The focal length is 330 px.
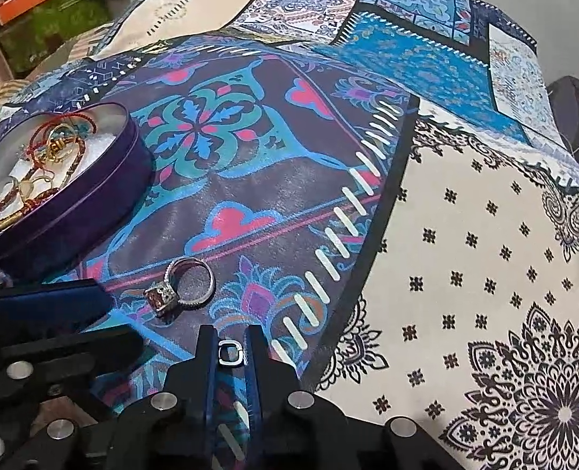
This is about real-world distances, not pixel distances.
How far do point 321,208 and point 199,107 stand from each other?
0.094 metres

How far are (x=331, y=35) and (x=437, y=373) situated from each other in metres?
0.453

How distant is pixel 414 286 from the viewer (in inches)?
5.19

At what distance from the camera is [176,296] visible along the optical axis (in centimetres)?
12.5

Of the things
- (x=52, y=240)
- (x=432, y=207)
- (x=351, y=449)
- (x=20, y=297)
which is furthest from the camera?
(x=432, y=207)

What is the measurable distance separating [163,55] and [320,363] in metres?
0.246

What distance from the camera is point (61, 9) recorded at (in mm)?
980

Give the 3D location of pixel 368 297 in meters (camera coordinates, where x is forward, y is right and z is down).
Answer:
(0.131, 0.033, 0.025)

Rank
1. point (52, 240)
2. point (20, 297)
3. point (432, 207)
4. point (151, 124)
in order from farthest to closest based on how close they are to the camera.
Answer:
point (151, 124) > point (432, 207) > point (52, 240) > point (20, 297)

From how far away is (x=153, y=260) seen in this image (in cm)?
13.4

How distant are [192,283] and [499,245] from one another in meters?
0.143

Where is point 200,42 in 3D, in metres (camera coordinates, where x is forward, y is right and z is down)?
(0.241, -0.068, -0.167)

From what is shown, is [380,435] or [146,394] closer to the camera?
[380,435]

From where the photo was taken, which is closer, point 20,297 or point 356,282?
point 20,297

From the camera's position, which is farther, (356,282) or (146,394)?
(356,282)

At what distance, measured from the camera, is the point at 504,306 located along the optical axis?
125 mm

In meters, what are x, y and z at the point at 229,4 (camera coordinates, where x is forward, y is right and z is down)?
(0.454, -0.079, -0.392)

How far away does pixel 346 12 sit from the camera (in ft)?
1.420

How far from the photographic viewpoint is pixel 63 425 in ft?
0.179

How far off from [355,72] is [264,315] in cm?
17.7

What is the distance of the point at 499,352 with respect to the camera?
0.114 m

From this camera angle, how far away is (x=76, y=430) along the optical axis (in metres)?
0.055

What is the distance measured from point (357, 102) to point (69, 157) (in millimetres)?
161
